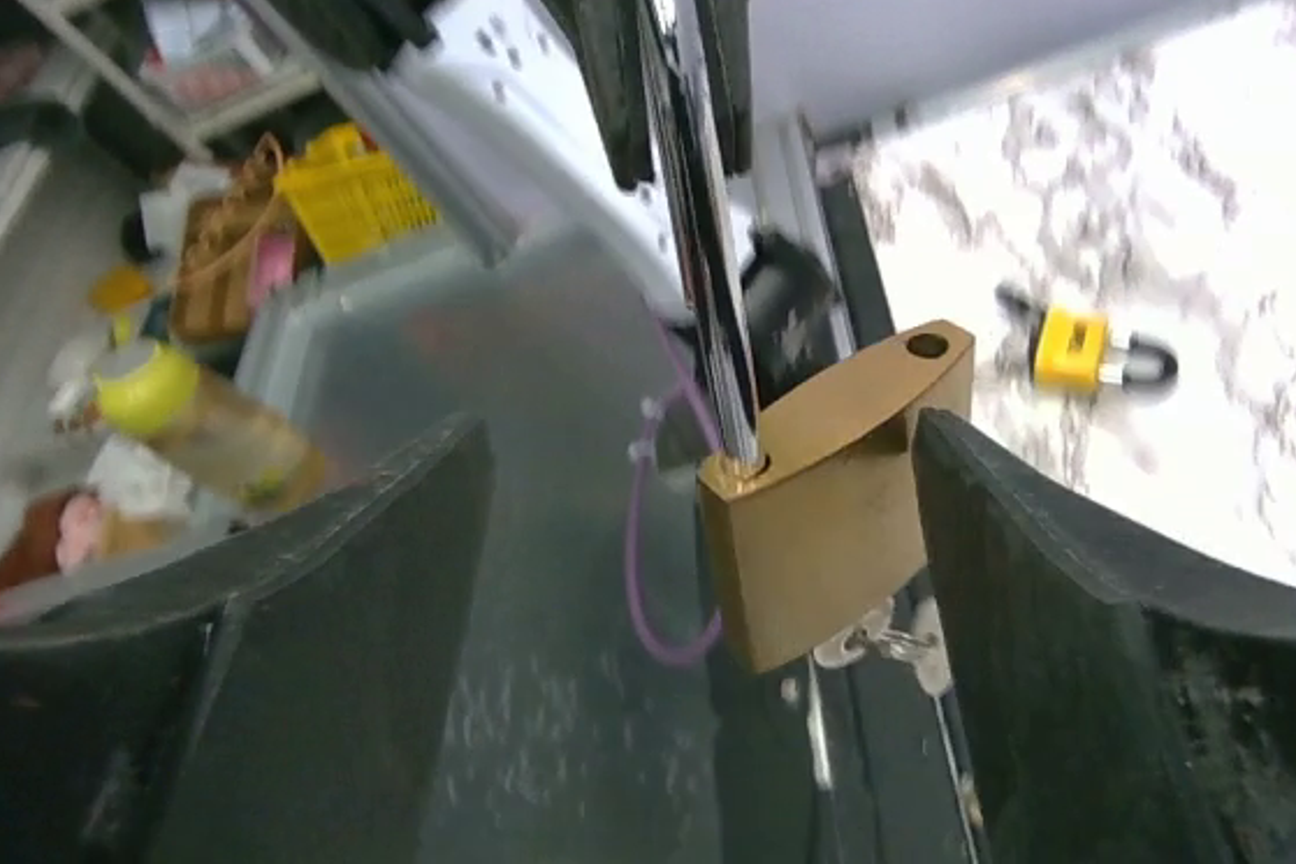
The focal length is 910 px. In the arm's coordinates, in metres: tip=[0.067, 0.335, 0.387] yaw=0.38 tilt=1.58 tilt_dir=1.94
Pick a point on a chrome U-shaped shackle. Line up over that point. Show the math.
Chrome U-shaped shackle: pixel (682, 128)
Where the gripper would land: (1016, 848)
Gap right in the picture ≈ 0.019 m (measured in the arm's xy plane; from this camera angle, the point appears left of the landing spot)
Gap up in the picture ≈ 0.008 m
Picture right, in the arm's axes = (cos(yaw), sin(yaw)) = (cos(0.38), sin(0.38)) = (0.929, 0.371)
Picture up, in the arm's axes = (-sin(yaw), cos(yaw)) = (-0.371, 0.929)
Move = gap right × picture right + gap up × picture up = 0.019 × (0.929, 0.371) + 0.008 × (-0.371, 0.929) = (0.015, 0.014) m
Goal = tip + move = (0.067, 0.335) + (0.015, 0.014) = (0.082, 0.349) m
Length of the move = √(0.015² + 0.014²) = 0.021 m
Lined up before the move (within 0.02 m)? 0.021 ≥ 0.02, so no
